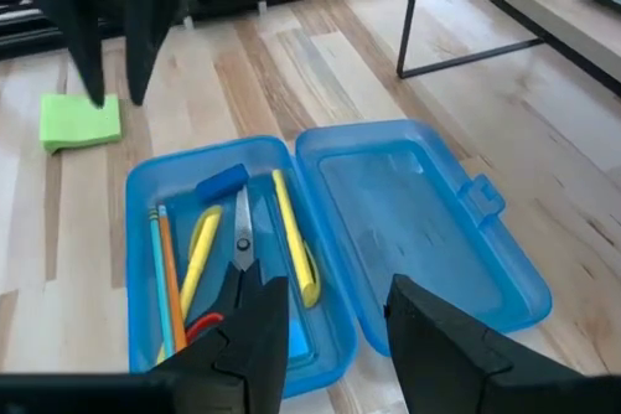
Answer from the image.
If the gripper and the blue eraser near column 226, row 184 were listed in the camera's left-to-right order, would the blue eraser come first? yes
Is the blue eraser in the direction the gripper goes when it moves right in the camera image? no
